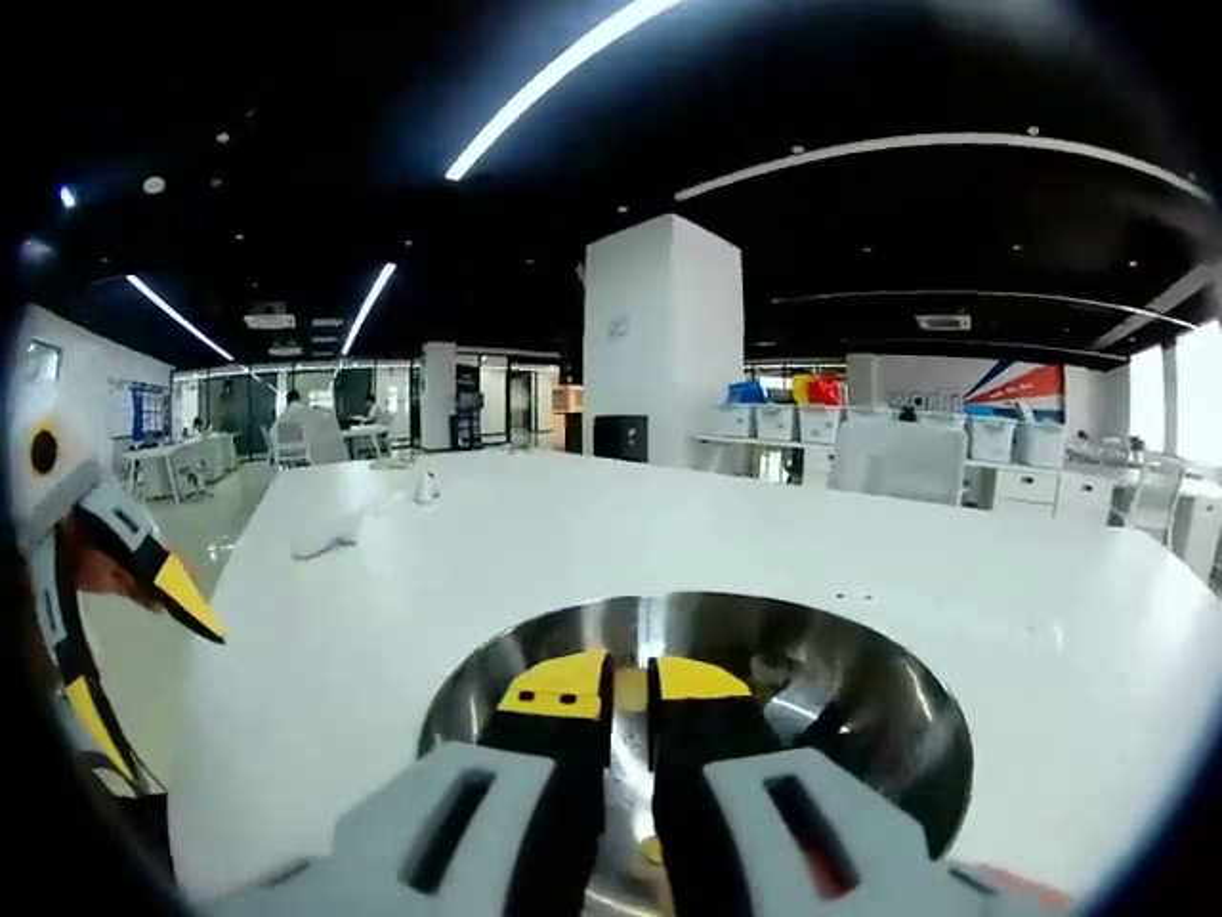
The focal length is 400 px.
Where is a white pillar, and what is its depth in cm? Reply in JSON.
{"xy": [663, 281], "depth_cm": 290.9}
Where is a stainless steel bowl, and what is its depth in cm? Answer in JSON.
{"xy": [837, 688], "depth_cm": 14.0}
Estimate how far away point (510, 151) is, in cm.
210.9
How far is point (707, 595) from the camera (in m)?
0.215
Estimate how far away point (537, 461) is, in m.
1.427
